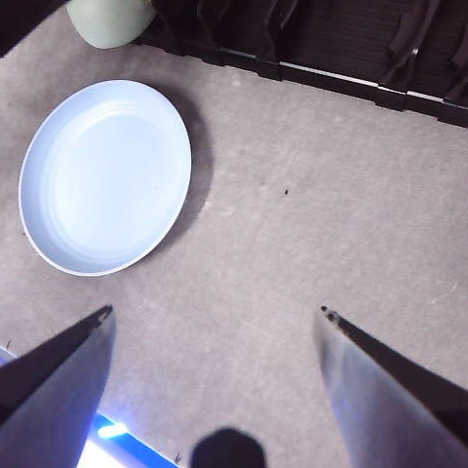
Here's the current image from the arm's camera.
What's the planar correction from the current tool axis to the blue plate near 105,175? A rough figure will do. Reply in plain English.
Aligning the claw with the blue plate near 105,175 in the tool frame takes 0.12 meters left and 0.04 meters down.
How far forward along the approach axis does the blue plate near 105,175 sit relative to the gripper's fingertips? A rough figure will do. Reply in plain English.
In the gripper's forward direction, the gap from the tips to the blue plate near 105,175 measures 0.34 meters.
